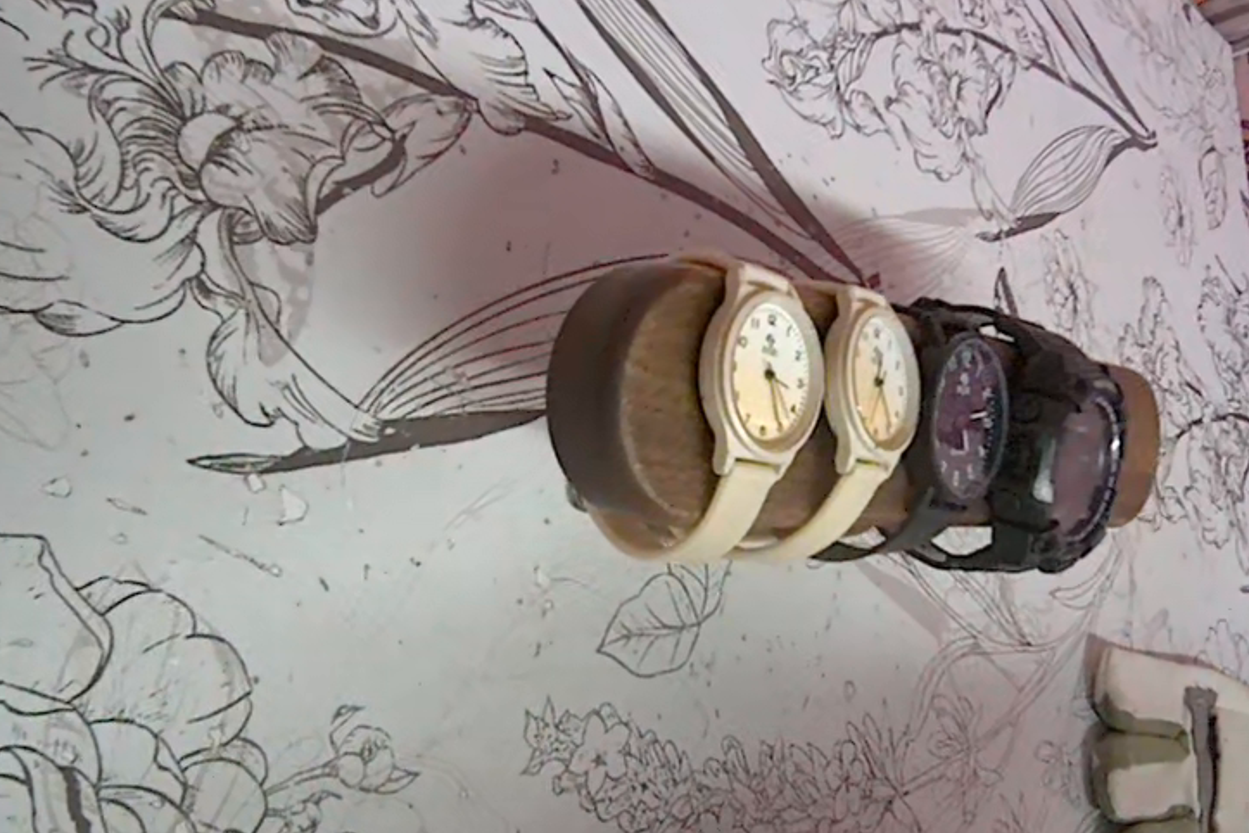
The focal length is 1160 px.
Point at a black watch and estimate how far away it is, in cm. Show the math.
Pixel: (949, 460)
Edges: (894, 551), (974, 315)
Size in the image = √((974 − 894)² + (551 − 315)²) = 249 px
Physical size ≈ 5.8 cm
Depth = focal length × physical size / size in the image = 1160 × 5.8 / 249 = 27.0 cm
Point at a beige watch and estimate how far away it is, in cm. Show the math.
Pixel: (868, 337)
Edges: (821, 548), (889, 305)
Size in the image = √((889 − 821)² + (548 − 305)²) = 252 px
Physical size ≈ 5.3 cm
Depth = focal length × physical size / size in the image = 1160 × 5.3 / 252 = 24.4 cm
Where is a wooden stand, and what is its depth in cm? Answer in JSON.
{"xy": [626, 353], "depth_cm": 21.5}
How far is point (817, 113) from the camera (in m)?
0.427
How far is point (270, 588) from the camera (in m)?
0.248
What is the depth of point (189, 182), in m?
0.249
